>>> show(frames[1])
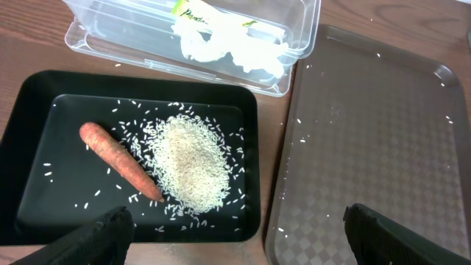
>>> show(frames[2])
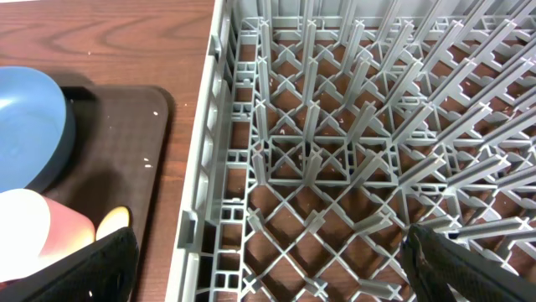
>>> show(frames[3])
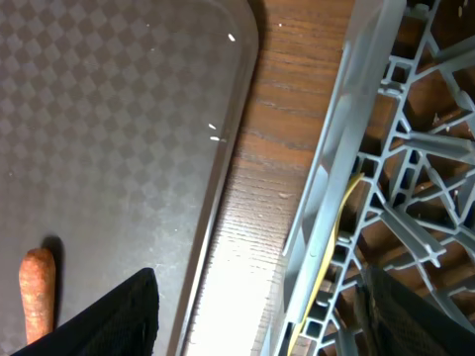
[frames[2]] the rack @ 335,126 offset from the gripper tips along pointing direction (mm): 239
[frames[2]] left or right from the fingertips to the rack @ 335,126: right
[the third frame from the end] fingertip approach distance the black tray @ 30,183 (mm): 142
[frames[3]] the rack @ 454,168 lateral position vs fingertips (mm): 139 right
